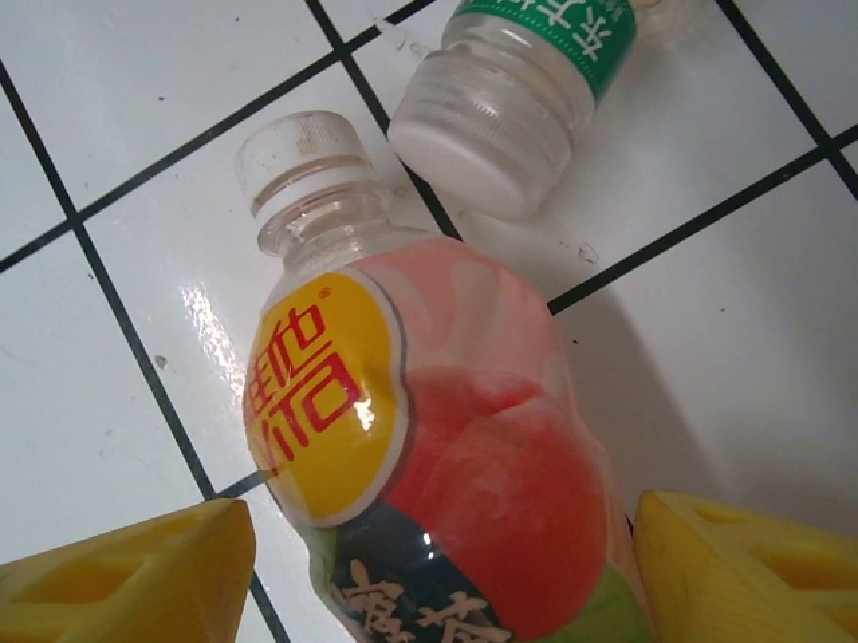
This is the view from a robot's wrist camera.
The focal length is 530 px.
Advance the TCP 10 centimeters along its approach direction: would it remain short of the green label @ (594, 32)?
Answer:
no
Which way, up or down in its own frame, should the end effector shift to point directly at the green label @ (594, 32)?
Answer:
up
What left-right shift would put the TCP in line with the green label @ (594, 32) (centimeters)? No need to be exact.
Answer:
right by 3 centimeters
